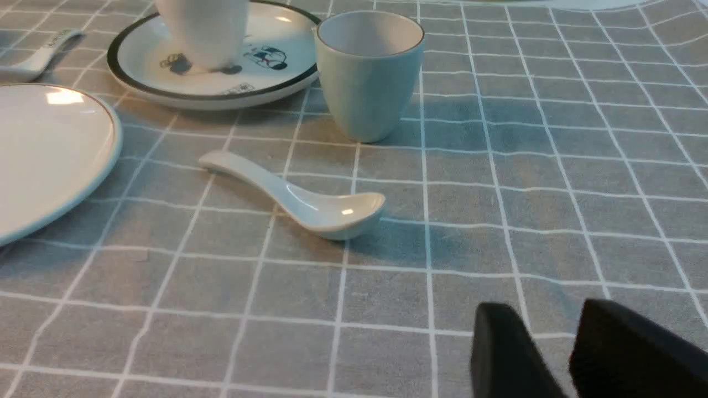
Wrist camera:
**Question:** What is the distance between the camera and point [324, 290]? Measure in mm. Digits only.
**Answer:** 279

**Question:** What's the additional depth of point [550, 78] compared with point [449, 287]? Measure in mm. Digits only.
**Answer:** 175

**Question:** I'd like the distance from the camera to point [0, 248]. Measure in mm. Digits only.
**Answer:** 291

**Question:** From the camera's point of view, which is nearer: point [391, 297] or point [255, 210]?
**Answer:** point [391, 297]

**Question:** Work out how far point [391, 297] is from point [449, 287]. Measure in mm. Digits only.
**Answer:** 34

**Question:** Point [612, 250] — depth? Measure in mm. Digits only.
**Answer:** 307

